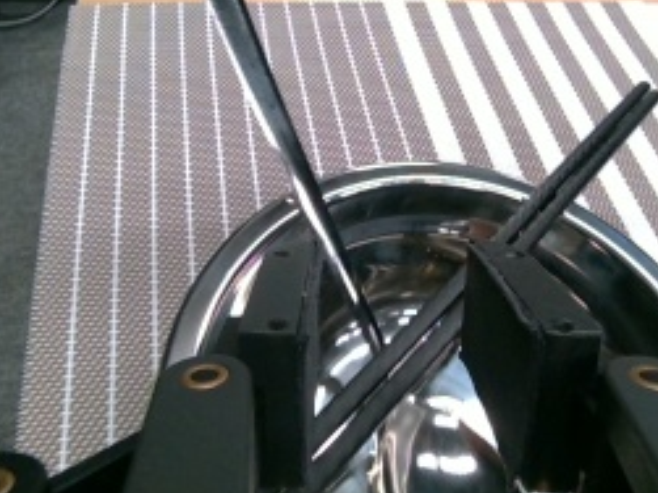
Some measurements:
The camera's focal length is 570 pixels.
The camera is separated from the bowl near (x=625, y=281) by 6 inches.
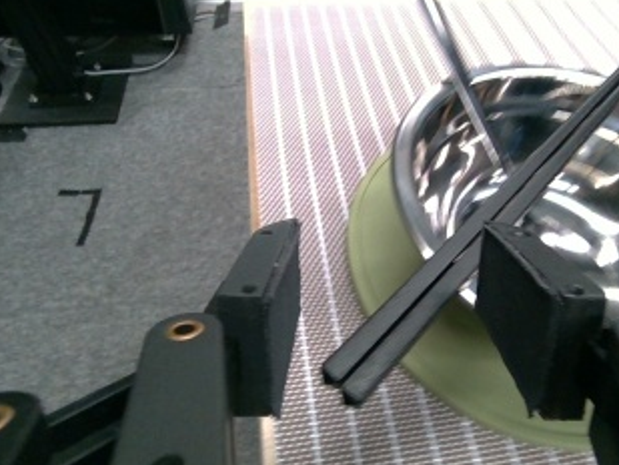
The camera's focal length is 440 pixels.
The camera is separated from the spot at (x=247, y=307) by 3 inches.
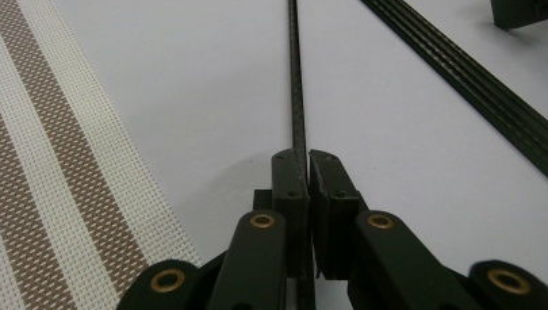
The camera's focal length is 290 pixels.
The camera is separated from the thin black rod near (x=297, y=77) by 5 inches.
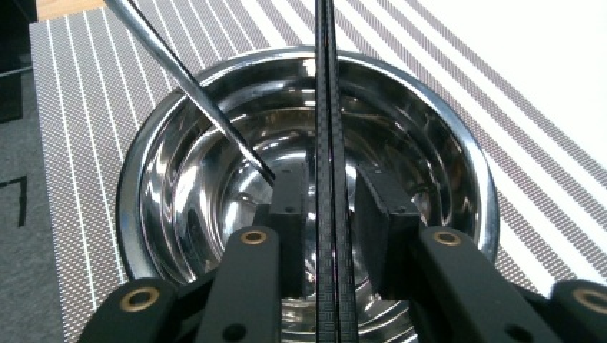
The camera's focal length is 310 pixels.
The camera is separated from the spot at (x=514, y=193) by 7 inches.
